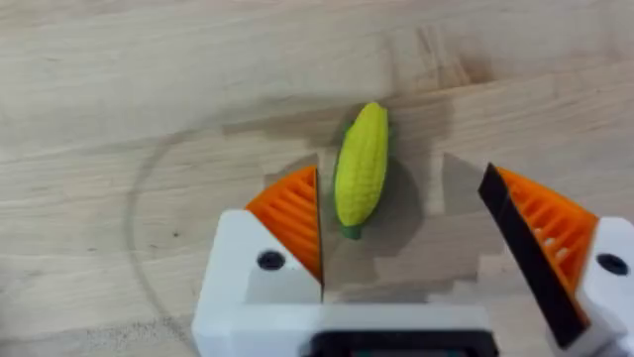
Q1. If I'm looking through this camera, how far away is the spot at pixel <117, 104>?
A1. 19.1 cm

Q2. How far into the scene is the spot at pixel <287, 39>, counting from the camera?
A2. 19.4 cm

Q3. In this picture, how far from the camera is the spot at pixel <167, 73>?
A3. 19.0 cm

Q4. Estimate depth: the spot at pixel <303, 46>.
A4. 19.6 cm

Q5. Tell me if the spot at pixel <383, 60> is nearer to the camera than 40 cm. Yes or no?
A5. yes

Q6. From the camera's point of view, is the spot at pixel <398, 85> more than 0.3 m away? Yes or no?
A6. no

